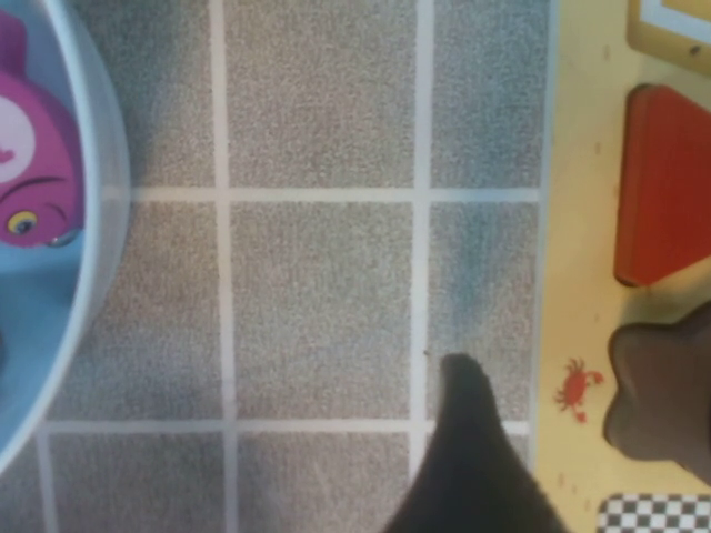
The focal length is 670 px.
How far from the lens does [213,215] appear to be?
13.2 centimetres

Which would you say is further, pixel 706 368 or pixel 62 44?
pixel 706 368

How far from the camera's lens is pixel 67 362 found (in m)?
0.088

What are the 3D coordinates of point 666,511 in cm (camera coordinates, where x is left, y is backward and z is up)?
(-6.6, -14.0, -4.9)

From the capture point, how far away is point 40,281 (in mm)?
131

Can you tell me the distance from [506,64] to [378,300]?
0.168 feet

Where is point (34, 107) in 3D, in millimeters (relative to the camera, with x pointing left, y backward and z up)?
(53, -115, 29)

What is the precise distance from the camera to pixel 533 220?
13.1cm

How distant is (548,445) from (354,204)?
6.3 centimetres

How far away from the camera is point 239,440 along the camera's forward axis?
14.0cm

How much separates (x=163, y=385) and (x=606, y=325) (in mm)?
89

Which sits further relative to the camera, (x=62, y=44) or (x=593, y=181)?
(x=593, y=181)

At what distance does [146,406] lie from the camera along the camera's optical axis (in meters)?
0.139

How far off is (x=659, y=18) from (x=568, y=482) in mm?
92

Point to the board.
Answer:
(578,222)

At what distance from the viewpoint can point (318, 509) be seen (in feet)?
0.465

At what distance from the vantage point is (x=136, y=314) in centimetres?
13.6

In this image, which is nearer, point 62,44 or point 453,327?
point 62,44
